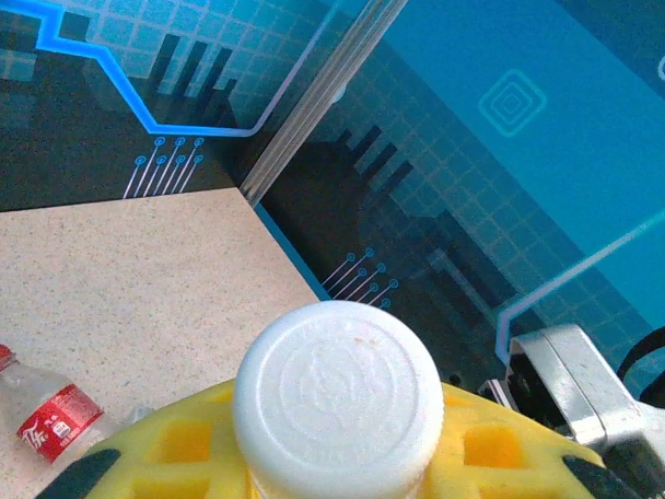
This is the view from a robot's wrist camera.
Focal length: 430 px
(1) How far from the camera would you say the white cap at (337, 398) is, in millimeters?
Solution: It's roughly 62 millimeters from the lens.
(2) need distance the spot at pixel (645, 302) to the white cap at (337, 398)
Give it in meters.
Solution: Looks like 0.667 meters.
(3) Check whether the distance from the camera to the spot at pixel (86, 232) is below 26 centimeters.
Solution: no
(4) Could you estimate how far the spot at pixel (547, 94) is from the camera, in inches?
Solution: Roughly 23.2 inches.
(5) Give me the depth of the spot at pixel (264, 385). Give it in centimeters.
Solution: Looks like 6.2 centimeters.
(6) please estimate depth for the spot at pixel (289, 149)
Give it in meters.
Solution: Maybe 0.837 meters.
